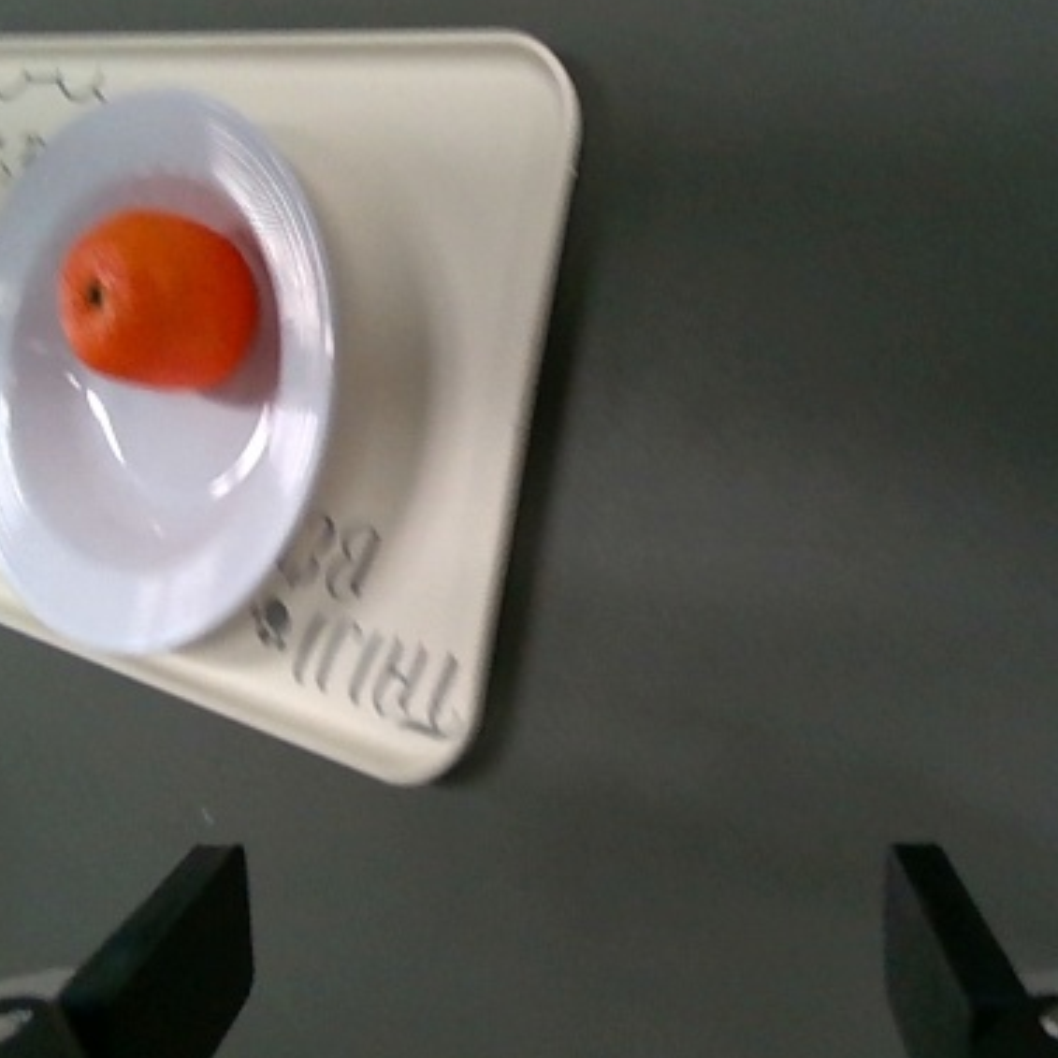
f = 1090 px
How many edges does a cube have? A cube has twelve edges.
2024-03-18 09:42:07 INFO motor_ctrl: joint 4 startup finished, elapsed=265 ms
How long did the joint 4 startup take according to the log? 265 ms
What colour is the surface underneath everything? It is dark grey.
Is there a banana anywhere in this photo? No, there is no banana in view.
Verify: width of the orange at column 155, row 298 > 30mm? Yes.
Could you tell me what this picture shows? An orange fruit sits in a shallow white dish on a cream tray with dark lettering, resting on a dark grey surface with two black gripper fingers at the bottom edge.
